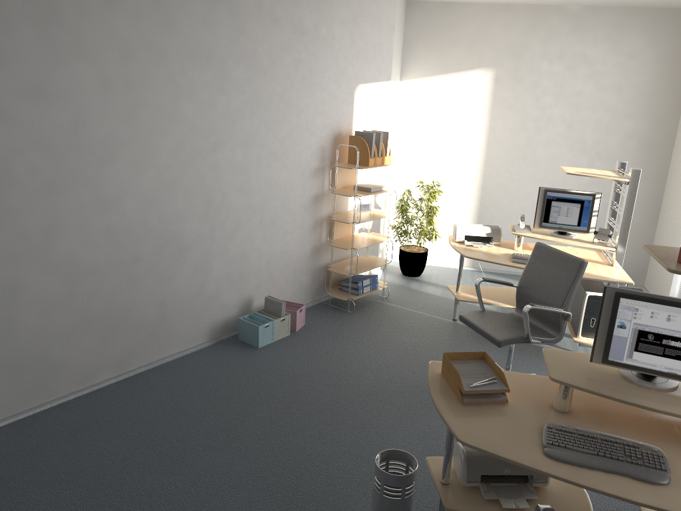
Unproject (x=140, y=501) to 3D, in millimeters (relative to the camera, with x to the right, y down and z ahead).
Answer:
(-1030, 1267, 3040)

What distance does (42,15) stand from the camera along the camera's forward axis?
3.29 meters

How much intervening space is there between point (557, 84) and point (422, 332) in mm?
3221

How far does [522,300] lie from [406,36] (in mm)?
3601

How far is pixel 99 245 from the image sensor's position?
12.7 feet

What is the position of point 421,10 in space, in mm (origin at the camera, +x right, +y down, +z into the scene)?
(890, -2691, 6494)

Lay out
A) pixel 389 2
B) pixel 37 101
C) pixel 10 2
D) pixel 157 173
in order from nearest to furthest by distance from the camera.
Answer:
pixel 10 2
pixel 37 101
pixel 157 173
pixel 389 2

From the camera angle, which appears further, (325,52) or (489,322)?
(325,52)

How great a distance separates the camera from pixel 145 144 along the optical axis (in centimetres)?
397

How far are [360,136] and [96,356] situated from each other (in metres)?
2.95

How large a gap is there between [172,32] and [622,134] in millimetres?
4865

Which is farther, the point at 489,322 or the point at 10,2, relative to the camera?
the point at 489,322

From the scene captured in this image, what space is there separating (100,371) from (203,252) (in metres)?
1.14

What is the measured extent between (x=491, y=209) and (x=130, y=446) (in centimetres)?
487

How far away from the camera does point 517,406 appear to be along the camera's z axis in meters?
2.72

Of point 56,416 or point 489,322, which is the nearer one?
point 56,416

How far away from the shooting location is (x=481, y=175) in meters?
6.84

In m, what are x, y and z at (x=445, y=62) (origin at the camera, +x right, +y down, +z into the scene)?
(1.18, -2.16, 6.59)

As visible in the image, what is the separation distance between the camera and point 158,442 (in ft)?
11.6

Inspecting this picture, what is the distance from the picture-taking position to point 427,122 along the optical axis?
6.80 m

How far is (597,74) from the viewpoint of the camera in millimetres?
6301

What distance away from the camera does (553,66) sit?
6.37 m

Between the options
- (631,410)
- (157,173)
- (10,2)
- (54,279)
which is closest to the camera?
(631,410)
